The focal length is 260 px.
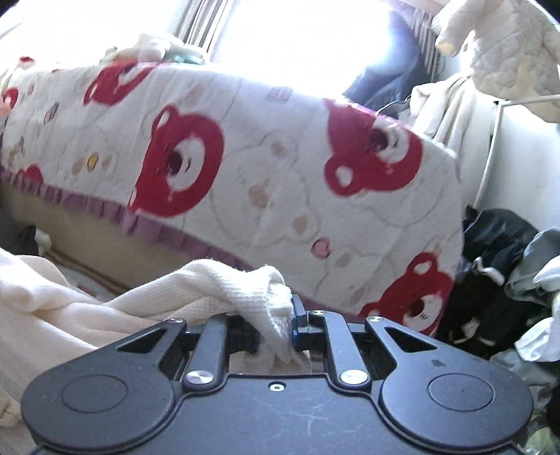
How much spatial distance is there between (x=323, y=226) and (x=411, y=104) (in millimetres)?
1052

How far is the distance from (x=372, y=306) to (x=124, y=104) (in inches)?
28.20

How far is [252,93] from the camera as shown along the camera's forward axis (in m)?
0.444

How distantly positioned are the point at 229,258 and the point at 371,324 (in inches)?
18.73

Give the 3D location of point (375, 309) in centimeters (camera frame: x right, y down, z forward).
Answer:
(21.5, 13.8, 52.8)

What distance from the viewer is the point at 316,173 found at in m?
0.469

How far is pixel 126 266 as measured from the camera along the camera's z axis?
0.589m

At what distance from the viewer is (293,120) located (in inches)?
17.62

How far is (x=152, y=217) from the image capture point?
0.487 metres

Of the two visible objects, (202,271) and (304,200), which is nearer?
(202,271)

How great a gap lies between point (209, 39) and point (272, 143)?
1.874m

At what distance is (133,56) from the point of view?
509 mm

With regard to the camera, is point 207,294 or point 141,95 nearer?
point 207,294

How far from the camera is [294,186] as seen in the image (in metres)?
0.479

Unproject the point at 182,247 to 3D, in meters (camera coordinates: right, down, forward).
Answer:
(-0.196, 0.006, 0.541)

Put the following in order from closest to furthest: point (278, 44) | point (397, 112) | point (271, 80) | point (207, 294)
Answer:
point (207, 294) < point (271, 80) < point (397, 112) < point (278, 44)

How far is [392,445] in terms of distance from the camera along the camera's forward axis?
0.116 ft

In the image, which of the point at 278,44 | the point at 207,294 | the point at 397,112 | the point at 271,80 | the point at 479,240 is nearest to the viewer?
the point at 207,294

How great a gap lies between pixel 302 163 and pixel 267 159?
2.53 inches

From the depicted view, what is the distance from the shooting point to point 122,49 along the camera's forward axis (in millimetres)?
515

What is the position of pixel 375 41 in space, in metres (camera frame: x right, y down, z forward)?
(0.757, -1.541, 1.441)

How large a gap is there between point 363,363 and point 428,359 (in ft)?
0.065

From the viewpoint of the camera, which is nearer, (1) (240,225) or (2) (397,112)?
(1) (240,225)
